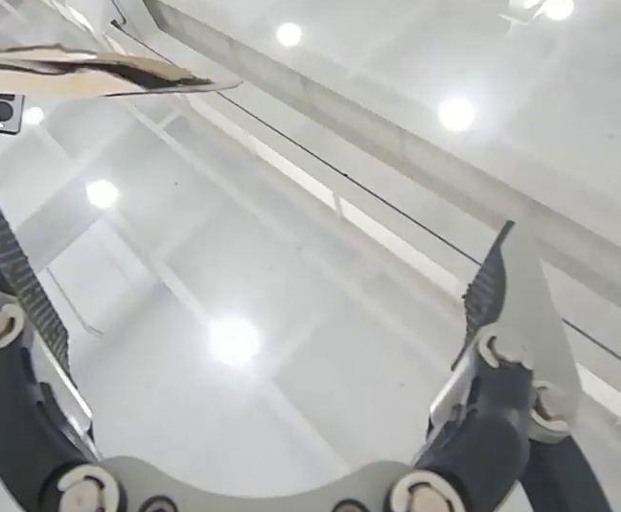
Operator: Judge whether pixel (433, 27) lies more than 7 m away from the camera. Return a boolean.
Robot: false
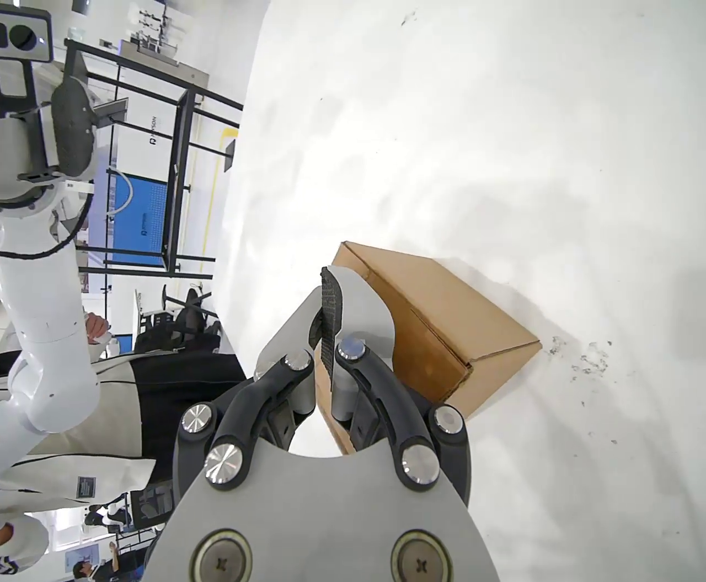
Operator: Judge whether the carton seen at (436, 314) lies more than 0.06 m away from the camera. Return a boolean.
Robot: true
